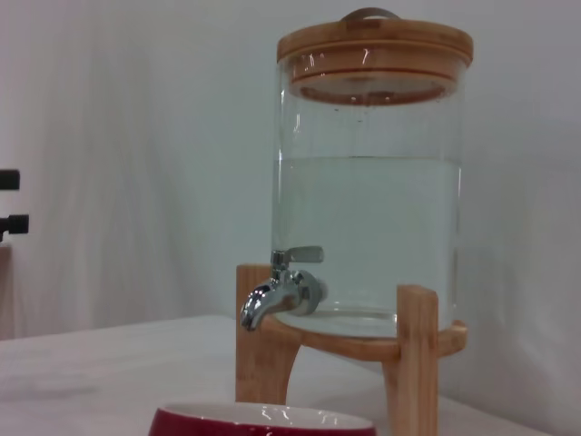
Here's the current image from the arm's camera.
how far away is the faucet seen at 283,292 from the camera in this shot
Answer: Relative to the camera, the faucet seen at 283,292 sits at a depth of 39.5 cm.
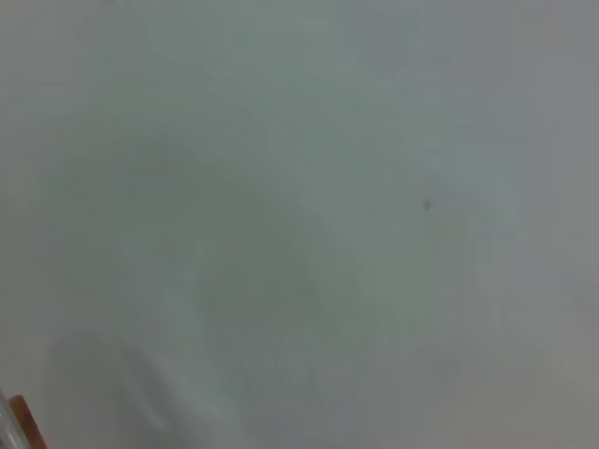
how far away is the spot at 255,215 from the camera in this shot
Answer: Relative to the camera, the spot at 255,215 sits at a depth of 43.9 cm.
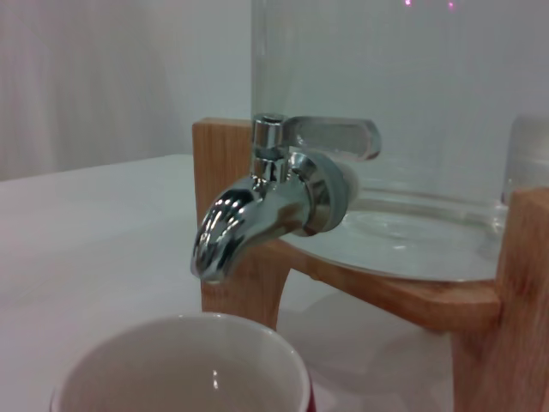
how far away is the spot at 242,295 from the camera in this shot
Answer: Relative to the camera, the spot at 242,295 sits at a depth of 30.0 cm.
